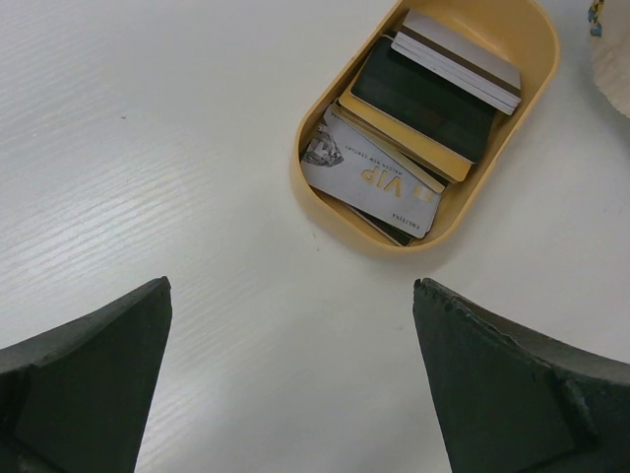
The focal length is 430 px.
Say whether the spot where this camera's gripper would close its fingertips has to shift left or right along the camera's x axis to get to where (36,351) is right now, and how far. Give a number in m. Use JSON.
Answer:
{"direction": "left", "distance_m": 0.046}

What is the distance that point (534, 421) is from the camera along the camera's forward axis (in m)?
0.076

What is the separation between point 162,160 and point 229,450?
6.78 inches

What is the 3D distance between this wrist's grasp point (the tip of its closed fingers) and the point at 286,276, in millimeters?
105

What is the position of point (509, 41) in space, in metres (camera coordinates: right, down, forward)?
(0.131, -0.131, 0.291)

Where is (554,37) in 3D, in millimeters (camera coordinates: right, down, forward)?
(147, -122, 267)

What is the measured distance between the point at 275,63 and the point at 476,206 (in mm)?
162

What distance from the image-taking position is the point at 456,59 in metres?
0.264

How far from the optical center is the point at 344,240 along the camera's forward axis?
0.863ft

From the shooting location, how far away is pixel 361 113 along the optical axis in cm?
24.5

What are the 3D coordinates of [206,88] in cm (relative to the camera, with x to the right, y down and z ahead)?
(-7.0, -9.5, 26.8)

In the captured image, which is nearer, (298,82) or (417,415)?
(417,415)

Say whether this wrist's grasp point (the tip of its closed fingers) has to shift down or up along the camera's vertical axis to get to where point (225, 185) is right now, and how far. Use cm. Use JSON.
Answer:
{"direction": "up", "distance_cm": 4.8}

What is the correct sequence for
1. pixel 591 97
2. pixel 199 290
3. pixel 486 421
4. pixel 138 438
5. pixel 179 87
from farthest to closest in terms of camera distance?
pixel 591 97, pixel 179 87, pixel 199 290, pixel 138 438, pixel 486 421

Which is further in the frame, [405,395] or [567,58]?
[567,58]

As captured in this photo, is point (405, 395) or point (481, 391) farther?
point (405, 395)

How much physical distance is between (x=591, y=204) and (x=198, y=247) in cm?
26.4

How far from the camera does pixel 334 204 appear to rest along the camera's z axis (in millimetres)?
258

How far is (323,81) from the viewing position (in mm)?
283

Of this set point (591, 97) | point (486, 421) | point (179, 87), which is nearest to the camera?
point (486, 421)

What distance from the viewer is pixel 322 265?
10.19 inches

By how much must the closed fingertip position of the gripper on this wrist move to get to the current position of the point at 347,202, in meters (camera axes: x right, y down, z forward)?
(0.028, -0.037, 0.104)

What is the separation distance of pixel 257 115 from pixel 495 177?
0.163 meters

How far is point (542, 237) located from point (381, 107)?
0.141 meters

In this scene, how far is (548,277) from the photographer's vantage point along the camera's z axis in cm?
28.2

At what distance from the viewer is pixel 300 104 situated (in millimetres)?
277

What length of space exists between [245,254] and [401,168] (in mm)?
108
